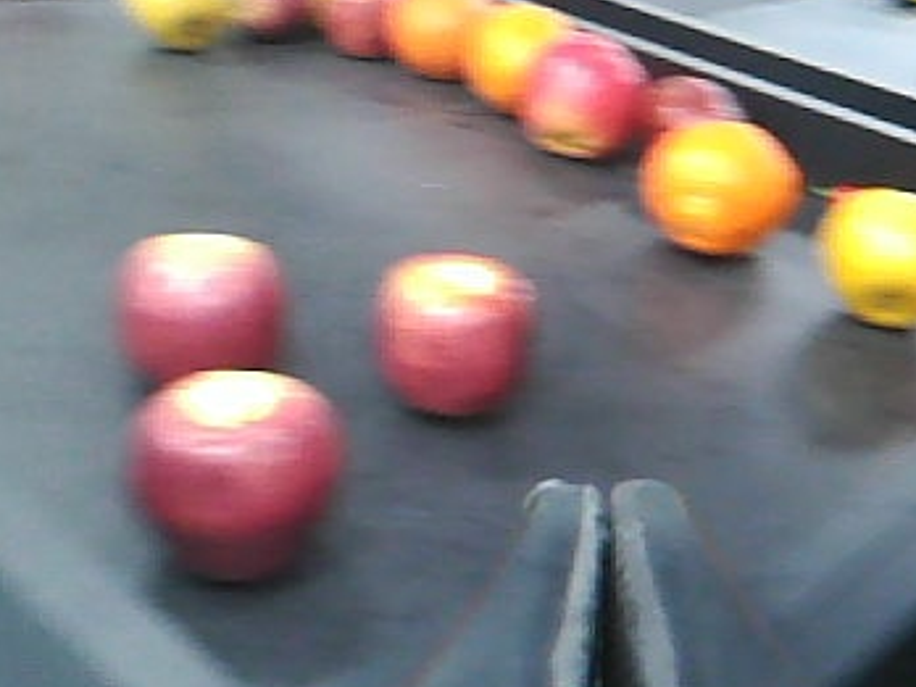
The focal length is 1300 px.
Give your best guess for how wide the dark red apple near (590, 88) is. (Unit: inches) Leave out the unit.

3.8

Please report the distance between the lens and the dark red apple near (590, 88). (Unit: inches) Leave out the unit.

38.9

